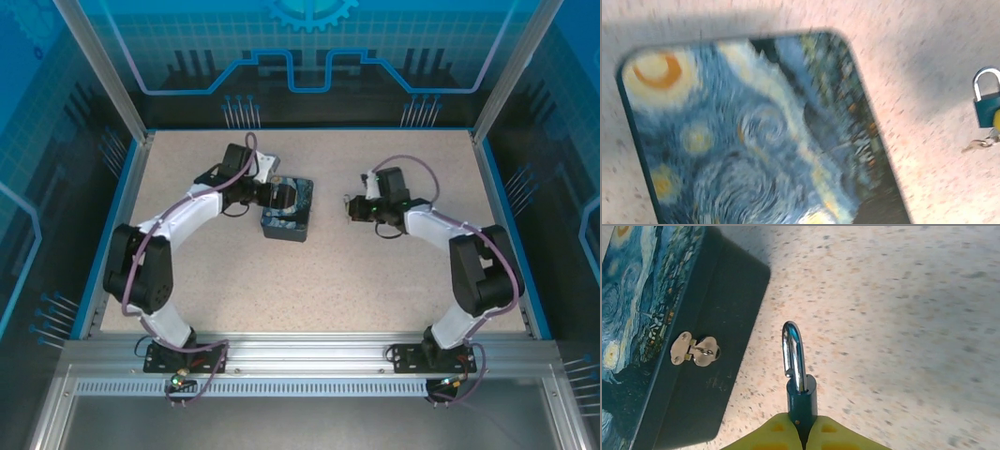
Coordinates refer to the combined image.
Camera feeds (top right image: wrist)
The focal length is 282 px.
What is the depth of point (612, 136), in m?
0.185
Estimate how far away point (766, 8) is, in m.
0.247
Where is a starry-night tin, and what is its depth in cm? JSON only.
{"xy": [765, 175], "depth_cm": 14.5}
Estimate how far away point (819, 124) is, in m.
0.162
